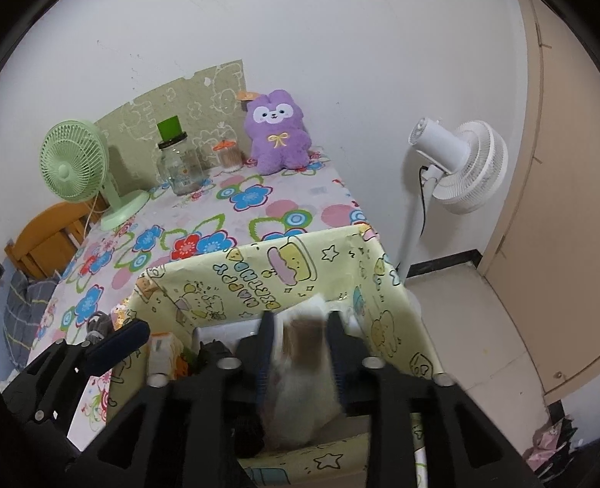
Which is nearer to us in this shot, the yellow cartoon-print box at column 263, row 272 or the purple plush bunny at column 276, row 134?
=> the yellow cartoon-print box
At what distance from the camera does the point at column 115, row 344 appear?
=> 0.100 meters
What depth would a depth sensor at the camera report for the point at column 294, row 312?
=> 0.182 meters
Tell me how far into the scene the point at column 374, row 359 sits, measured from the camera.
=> 0.078 meters
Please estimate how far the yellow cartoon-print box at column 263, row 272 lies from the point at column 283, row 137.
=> 0.385 meters
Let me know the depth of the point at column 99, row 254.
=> 0.396 meters
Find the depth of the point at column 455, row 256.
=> 1.074 meters
